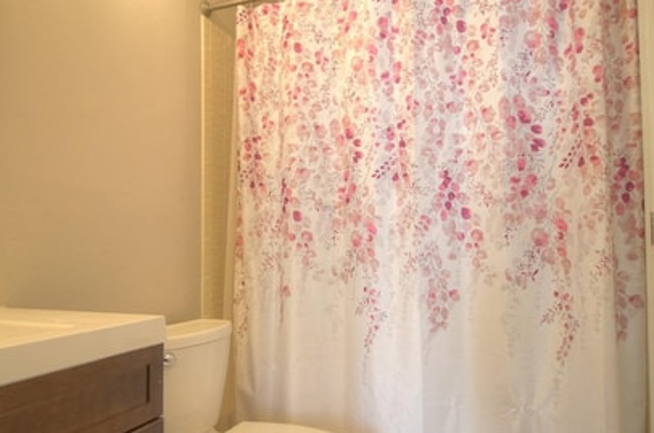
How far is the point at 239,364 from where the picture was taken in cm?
164

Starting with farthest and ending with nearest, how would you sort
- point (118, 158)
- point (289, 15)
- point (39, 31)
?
point (289, 15), point (118, 158), point (39, 31)

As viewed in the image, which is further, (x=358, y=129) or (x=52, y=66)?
(x=358, y=129)

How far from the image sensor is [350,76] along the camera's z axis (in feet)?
5.18

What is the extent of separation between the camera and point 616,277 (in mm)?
1308

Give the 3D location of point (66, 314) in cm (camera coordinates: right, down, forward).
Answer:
(-56, 21, 90)

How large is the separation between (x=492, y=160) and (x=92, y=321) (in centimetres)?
121

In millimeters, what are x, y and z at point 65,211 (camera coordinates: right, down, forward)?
(-708, -11, 1140)

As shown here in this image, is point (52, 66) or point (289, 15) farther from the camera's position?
point (289, 15)

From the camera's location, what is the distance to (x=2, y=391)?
0.55 metres

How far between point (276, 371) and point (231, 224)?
0.60 m

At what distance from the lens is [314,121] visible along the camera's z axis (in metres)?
1.61

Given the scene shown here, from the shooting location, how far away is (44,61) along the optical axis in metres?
1.11

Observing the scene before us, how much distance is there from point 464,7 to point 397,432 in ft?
4.62

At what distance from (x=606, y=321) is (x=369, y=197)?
0.77 meters

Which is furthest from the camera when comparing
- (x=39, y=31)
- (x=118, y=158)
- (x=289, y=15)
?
(x=289, y=15)

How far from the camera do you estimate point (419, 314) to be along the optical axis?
56.9 inches

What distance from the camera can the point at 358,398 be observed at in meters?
1.49

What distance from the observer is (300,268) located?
158 cm

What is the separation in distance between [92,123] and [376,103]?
0.90 metres

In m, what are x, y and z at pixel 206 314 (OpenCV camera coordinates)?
(-0.49, 0.40, 1.72)

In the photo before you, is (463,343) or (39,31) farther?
(463,343)

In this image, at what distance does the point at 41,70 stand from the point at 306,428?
128 cm
